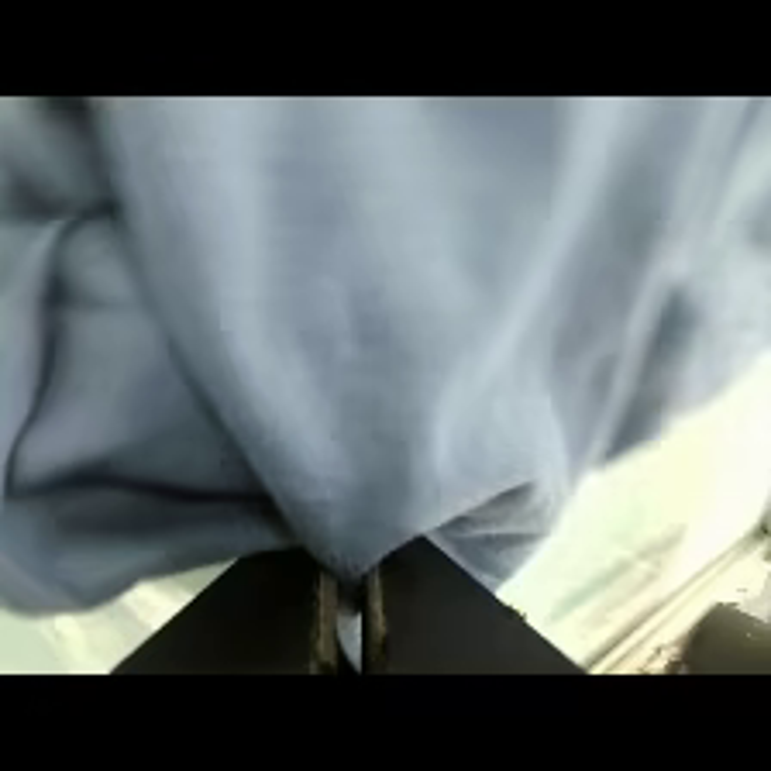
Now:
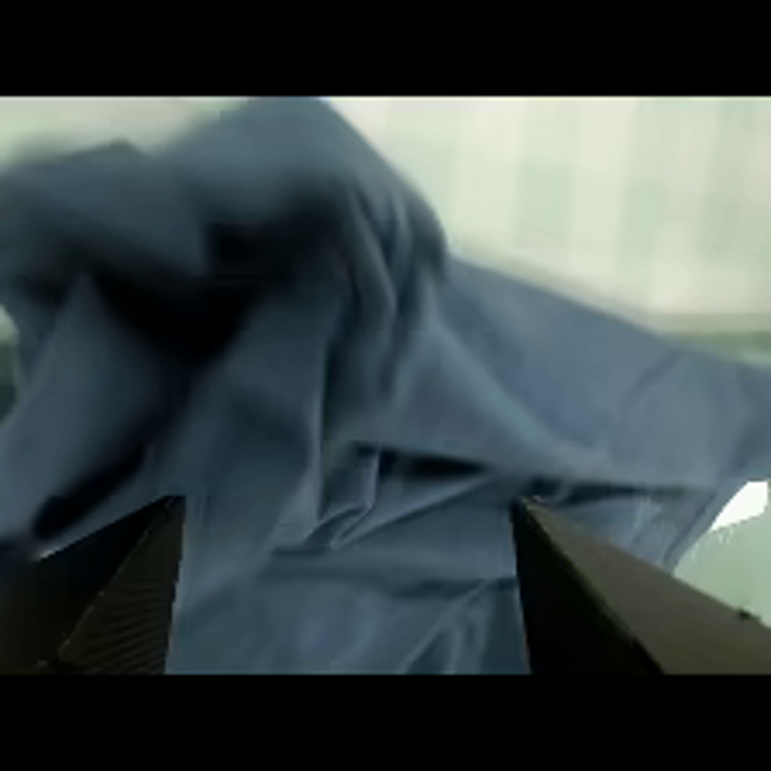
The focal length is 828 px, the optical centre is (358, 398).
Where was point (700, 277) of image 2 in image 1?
out of view
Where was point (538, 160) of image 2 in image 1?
out of view
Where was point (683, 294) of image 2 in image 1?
out of view
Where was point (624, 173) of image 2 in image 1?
out of view
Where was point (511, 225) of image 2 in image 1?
out of view
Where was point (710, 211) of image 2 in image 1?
out of view
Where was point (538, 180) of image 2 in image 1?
out of view
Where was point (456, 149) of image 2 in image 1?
out of view
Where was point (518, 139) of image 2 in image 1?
out of view
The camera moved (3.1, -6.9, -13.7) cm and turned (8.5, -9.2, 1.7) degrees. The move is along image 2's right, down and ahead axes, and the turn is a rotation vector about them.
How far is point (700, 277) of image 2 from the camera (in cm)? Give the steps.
In image 1: out of view, so can't triangulate
Estimated depth ≈ 46.7 cm
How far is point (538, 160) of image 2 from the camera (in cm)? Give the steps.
In image 1: out of view, so can't triangulate
Estimated depth ≈ 36.1 cm
